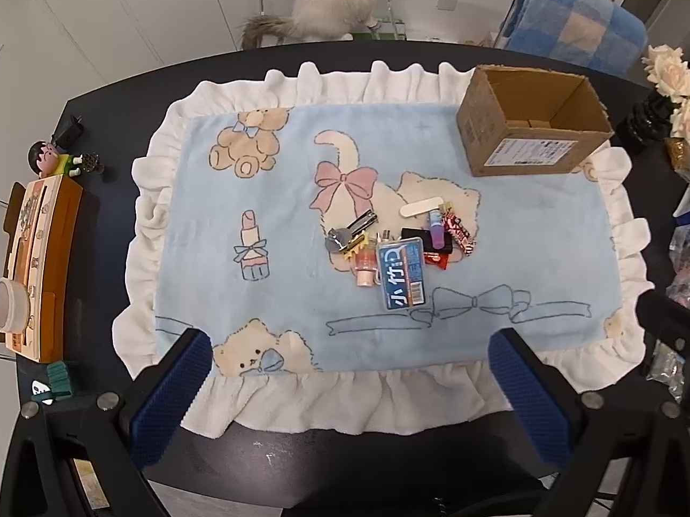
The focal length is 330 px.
If you stretched a string from the small pink bottle at pixel column 364, row 265 straight to the nail file at pixel column 423, row 208, how long would it be?
A. 8 centimeters B. 12 centimeters
Answer:
B.
If you stretched a string from the blue cartoon mat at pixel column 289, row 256 straight to the dark table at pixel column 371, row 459, how long would it be?
A. 127 centimeters B. 61 centimeters C. 29 centimeters D. 14 centimeters
Answer:
C.
If you stretched a string from the red-patterned sweet wrapper at pixel column 460, row 232 straight to the blue plastic case at pixel column 403, row 274, how long would it be?
A. 10 centimeters B. 16 centimeters
Answer:
A.
